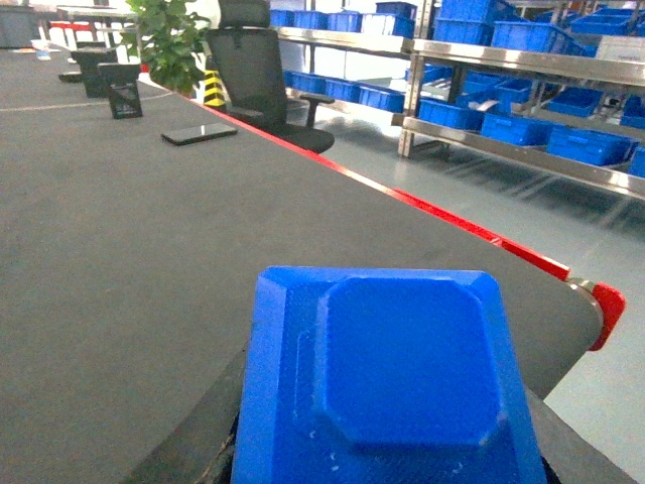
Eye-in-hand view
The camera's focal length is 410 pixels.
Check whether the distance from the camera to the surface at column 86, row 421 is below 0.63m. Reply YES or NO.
YES
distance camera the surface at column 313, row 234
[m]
0.589m
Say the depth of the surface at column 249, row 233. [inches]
22.9in
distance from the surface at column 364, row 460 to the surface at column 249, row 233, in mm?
541mm
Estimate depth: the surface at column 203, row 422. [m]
0.065m
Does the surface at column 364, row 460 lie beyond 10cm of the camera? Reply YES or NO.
NO
